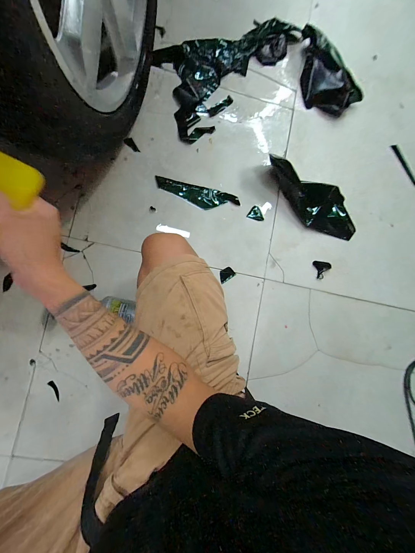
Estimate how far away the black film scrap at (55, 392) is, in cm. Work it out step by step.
Edge pixels: (48, 382), (59, 401)
Actual span ≈ 6.2 cm
Apparent span = sqrt((59 - 48)^2 + (401 - 382)^2) = 22 px
Focal length ≈ 230 px
Depth = focal length * actual span / apparent span = 230 * 6.2 / 22 = 64.8 cm
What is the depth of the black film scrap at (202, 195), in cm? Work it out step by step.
Edge pixels: (156, 185), (240, 205)
Actual span ≈ 26.9 cm
Apparent span = sqrt((240 - 156)^2 + (205 - 185)^2) = 86 px
Depth = focal length * actual span / apparent span = 230 * 26.9 / 86 = 71.9 cm
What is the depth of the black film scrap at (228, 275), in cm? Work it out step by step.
Edge pixels: (220, 281), (235, 272)
Actual span ≈ 5.6 cm
Apparent span = sqrt((235 - 220)^2 + (281 - 272)^2) = 17 px
Depth = focal length * actual span / apparent span = 230 * 5.6 / 17 = 75.8 cm
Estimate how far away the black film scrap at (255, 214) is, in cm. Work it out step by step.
Edge pixels: (246, 216), (263, 217)
Actual span ≈ 5.7 cm
Apparent span = sqrt((263 - 246)^2 + (217 - 216)^2) = 17 px
Depth = focal length * actual span / apparent span = 230 * 5.7 / 17 = 77.1 cm
